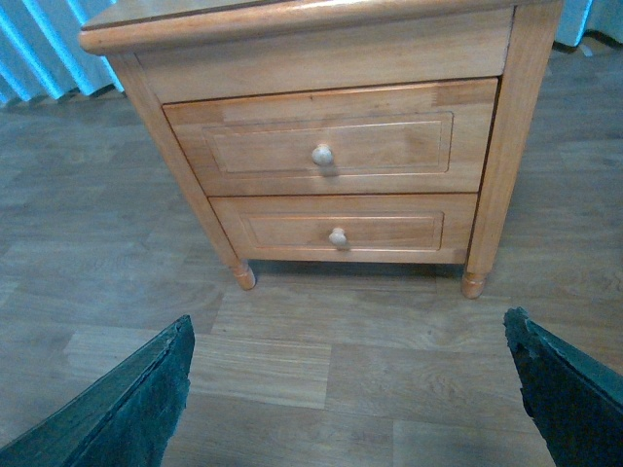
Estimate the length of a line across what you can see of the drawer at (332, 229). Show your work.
Actual size ≈ 36.4 cm
Opposite edges: (226, 231), (471, 228)
Size in pixels = √((471 − 226)² + (231 − 228)²) = 245 px
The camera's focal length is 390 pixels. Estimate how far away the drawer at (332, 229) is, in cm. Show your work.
Depth = focal length × actual size ÷ size in pixels = 390 × 36.4 ÷ 245 = 57.9 cm
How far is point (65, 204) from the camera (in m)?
1.08
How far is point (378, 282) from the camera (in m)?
0.71
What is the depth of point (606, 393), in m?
0.07
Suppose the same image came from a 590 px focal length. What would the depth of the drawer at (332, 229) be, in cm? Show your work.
Depth = focal length × actual size ÷ size in pixels = 590 × 36.4 ÷ 245 = 87.7 cm
